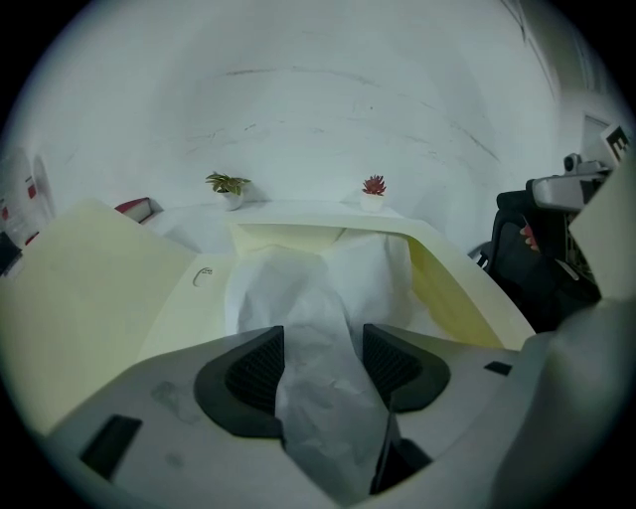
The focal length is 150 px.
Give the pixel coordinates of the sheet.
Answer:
(319,338)

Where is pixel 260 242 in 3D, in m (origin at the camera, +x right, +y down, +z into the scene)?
(-0.060, -0.011, 0.148)

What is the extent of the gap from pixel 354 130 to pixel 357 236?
31.3 centimetres

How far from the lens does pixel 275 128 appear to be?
0.26 metres

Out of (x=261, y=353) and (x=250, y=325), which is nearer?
(x=261, y=353)

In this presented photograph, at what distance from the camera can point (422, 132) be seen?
29.6cm

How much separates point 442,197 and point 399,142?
0.877 feet

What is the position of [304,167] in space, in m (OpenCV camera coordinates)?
(-0.035, -0.202, 0.325)

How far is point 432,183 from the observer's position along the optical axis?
390mm

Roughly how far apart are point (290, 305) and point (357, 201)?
36.1cm

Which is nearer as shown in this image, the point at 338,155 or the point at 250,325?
the point at 250,325

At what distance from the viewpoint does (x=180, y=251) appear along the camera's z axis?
0.494 feet

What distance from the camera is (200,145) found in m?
0.24

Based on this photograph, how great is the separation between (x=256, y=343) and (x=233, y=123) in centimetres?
39.5

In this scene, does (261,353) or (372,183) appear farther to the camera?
(372,183)

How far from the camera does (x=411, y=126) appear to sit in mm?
287

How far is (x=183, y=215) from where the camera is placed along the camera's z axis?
274mm

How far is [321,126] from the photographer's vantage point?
0.28 m
